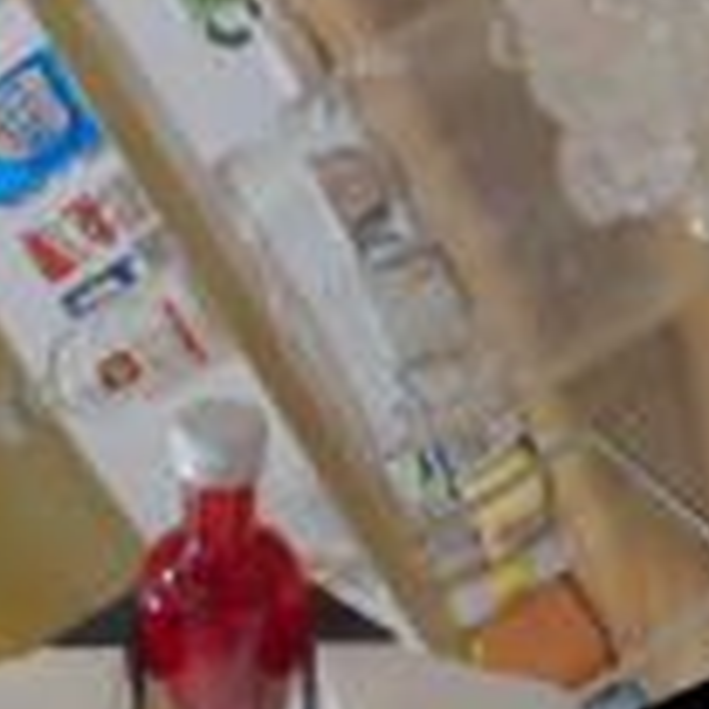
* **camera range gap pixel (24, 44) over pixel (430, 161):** 156 cm.
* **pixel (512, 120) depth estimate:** 8 cm.
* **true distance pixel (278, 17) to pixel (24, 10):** 173 cm.
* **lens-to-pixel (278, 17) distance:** 52 cm.
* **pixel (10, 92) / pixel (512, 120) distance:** 16 cm.
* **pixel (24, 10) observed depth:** 160 cm.
